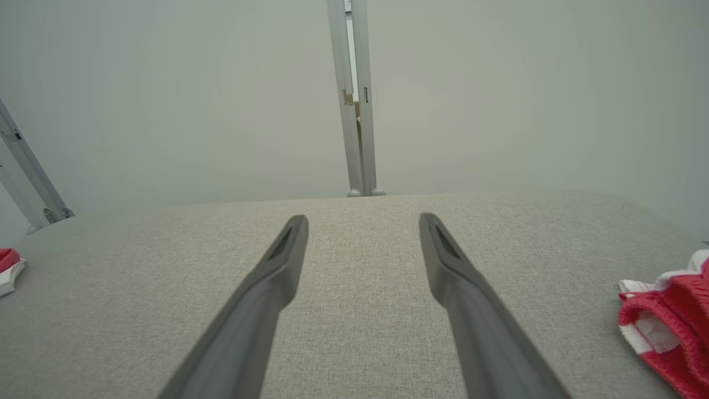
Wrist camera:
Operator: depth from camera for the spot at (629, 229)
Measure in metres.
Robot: 0.33 metres
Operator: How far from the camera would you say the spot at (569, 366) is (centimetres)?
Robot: 20 centimetres
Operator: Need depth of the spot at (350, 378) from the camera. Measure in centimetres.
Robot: 21 centimetres
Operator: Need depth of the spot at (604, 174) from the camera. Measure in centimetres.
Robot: 68 centimetres
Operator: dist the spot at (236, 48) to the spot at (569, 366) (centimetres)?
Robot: 77 centimetres
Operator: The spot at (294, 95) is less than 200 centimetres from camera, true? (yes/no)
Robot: Yes
